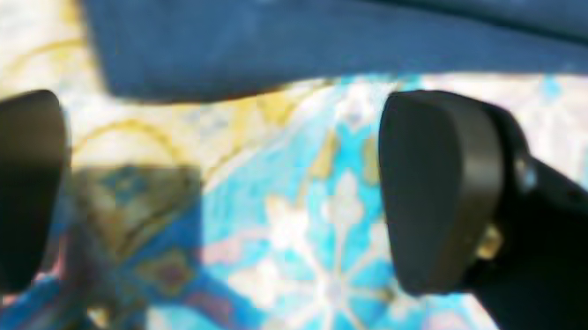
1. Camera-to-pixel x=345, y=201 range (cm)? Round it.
approx. 14 centimetres
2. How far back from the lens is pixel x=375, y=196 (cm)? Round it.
approx. 14 centimetres
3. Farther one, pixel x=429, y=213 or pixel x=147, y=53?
pixel x=147, y=53
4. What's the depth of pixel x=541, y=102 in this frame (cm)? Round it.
approx. 15 centimetres
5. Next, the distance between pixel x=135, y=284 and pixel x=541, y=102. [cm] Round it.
approx. 13 centimetres
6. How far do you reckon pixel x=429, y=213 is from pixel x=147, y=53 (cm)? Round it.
approx. 9 centimetres
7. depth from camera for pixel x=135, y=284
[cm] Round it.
approx. 13 centimetres
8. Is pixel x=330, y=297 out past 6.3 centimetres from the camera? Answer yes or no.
yes
